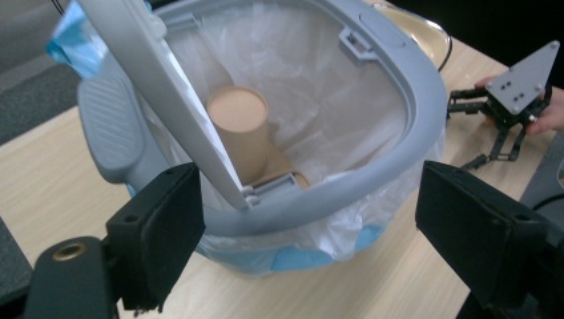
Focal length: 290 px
the tube at x=240, y=125 range from camera: 25.8 centimeters
the spot at pixel x=60, y=67 camera depth: 137.6 centimeters
the spot at pixel x=448, y=71 depth: 55.3 centimeters
the spot at pixel x=5, y=137 distance from viewpoint: 117.6 centimeters
the tube at x=240, y=125 ↔ the spot at pixel x=60, y=67 distance: 157.5 centimeters
the spot at pixel x=264, y=243 range from camera: 15.0 centimeters
